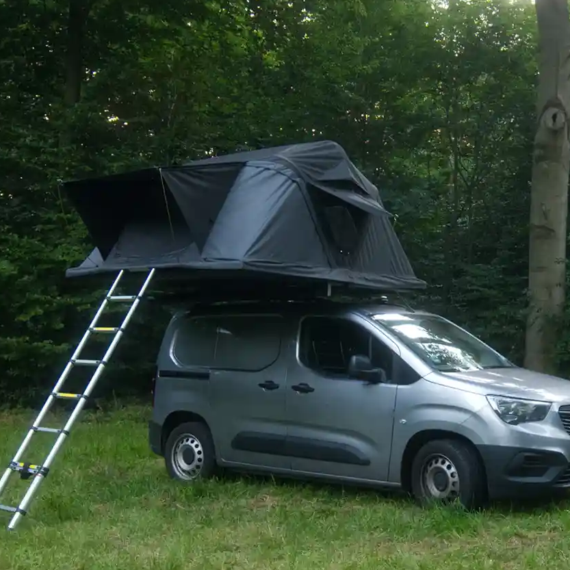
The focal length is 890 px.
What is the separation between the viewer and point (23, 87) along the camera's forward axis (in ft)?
58.0

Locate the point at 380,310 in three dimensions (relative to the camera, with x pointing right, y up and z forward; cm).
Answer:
(93, -25, 867)

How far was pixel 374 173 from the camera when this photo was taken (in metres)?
17.7

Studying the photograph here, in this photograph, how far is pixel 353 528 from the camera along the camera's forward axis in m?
7.02

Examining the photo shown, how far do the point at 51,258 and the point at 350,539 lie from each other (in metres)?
10.2

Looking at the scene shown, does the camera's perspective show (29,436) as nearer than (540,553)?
No

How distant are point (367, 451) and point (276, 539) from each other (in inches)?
61.0

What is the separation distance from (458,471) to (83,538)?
10.1 feet

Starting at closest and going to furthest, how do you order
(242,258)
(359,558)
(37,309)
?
(359,558), (242,258), (37,309)

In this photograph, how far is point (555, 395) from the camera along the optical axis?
7549 mm

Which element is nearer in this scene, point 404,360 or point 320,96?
point 404,360

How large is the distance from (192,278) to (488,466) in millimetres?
3482

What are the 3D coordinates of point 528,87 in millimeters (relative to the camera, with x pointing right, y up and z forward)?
(4742, 3836, 17133)

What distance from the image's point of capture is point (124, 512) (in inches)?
306

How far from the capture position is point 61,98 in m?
17.1

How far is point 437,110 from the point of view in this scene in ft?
57.7

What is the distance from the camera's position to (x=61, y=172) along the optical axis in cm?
1592

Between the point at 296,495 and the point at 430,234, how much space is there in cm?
1023

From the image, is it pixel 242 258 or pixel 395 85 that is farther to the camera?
pixel 395 85

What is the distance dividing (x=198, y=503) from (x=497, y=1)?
12927 mm

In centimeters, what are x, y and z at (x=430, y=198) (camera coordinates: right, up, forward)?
(293, 173, 1773)

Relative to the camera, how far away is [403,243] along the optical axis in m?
17.5

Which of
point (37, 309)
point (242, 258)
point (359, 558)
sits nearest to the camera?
point (359, 558)
